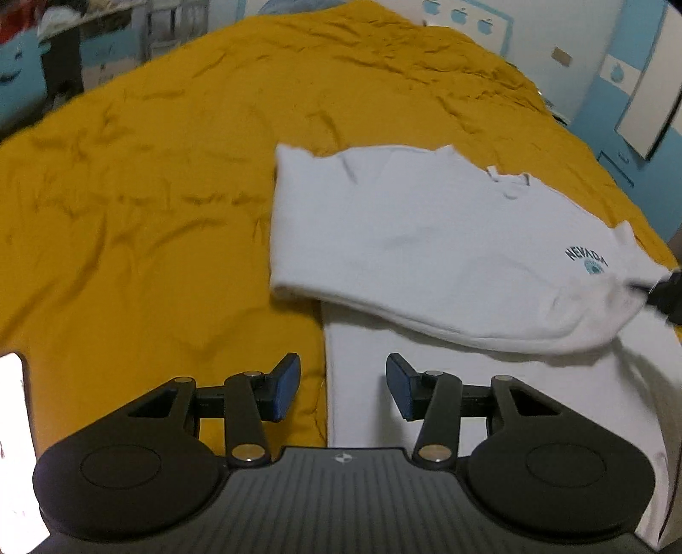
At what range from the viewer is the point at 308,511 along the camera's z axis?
46 millimetres

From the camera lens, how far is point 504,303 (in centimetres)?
24.0

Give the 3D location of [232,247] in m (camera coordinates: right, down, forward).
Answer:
(-0.084, -0.028, 0.231)

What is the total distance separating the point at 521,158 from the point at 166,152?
1.935 feet

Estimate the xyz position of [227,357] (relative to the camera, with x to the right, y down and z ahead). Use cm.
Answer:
(-6.5, 4.1, 16.7)

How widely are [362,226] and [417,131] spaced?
303 mm

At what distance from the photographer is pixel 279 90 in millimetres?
491

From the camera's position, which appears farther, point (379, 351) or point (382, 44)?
point (382, 44)

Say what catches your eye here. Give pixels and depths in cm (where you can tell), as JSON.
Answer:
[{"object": "blue wardrobe", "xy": [639, 107]}, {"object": "yellow bedspread", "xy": [148, 191], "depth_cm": 25.7}, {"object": "white sweatshirt", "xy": [426, 230], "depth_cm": 28.7}]

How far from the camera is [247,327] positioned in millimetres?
184

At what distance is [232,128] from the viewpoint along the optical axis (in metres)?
0.360

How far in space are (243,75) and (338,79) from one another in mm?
211

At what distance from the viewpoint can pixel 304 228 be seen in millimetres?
246

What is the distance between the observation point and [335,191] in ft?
0.968

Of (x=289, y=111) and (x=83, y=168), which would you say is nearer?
(x=83, y=168)

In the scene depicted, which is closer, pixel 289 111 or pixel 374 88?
pixel 289 111

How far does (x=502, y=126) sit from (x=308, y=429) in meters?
0.762

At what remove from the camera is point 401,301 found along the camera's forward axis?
209mm
